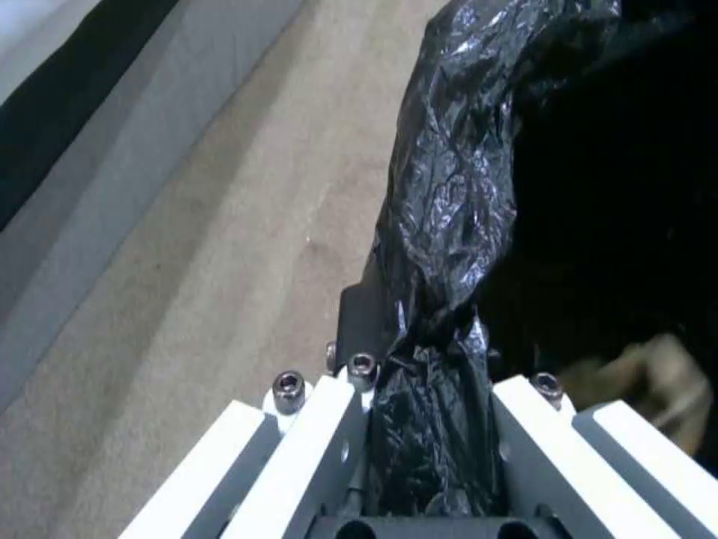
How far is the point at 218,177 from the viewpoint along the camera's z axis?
570 mm

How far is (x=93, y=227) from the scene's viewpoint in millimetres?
453

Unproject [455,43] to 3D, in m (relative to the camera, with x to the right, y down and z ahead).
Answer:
(0.030, -0.055, 0.116)

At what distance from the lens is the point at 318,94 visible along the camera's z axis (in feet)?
2.161

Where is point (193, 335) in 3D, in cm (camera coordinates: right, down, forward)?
(-21.5, 5.9, 46.8)

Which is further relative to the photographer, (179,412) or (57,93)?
(179,412)

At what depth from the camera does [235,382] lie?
17.63 inches

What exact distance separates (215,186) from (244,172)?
0.157 feet

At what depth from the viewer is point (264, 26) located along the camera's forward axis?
0.647 m

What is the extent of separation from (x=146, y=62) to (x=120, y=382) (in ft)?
0.965

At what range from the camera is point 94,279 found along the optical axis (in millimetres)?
480

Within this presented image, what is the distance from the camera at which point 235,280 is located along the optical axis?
50.3cm

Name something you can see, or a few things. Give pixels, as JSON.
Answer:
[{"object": "crumpled tan paper bag", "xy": [658, 382]}]

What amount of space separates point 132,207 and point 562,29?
543 millimetres

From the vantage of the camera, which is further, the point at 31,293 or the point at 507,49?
the point at 31,293

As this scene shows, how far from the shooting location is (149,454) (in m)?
0.410

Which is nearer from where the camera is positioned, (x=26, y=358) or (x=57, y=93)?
(x=57, y=93)

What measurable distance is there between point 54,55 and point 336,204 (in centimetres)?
35.1
